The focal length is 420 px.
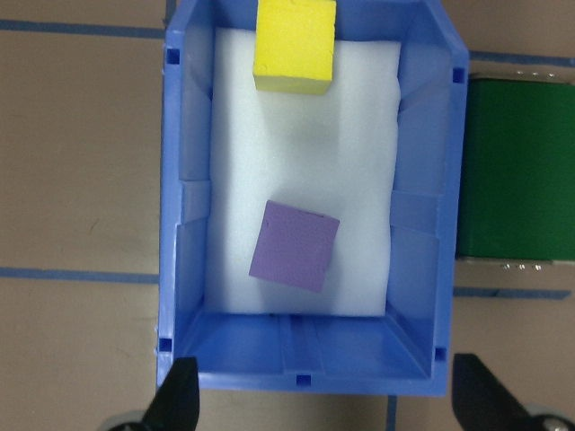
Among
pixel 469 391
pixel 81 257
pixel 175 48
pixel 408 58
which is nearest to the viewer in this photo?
pixel 469 391

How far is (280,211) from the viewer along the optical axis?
331 millimetres

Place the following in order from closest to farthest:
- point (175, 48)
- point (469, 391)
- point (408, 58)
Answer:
point (469, 391)
point (175, 48)
point (408, 58)

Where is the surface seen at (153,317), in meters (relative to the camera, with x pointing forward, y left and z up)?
(0.424, 0.140, -0.103)

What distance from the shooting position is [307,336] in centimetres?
35.8

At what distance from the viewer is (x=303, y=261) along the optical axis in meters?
0.334

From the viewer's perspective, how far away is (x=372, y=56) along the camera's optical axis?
0.381 metres

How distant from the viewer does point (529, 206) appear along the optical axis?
35.9 centimetres

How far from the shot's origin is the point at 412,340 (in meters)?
0.330

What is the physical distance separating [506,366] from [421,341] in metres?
0.193

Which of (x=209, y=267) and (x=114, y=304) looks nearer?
(x=209, y=267)

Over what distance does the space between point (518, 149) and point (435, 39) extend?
12.3 centimetres

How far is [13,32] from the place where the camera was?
39.9 centimetres

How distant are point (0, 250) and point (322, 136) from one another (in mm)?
339

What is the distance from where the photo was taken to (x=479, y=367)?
0.129 m

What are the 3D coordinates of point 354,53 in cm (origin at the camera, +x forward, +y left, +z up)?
(38.0, -5.8, 14.9)

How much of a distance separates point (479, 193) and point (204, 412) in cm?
34.5

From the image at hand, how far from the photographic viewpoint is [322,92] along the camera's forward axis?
14.44 inches

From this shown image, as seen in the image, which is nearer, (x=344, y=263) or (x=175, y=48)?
(x=175, y=48)

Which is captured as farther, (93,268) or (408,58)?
(93,268)

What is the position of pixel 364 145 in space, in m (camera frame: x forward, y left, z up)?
(0.387, -0.068, 0.066)

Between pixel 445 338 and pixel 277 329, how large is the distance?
5.68 inches

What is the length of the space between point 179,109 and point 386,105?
19.7 centimetres
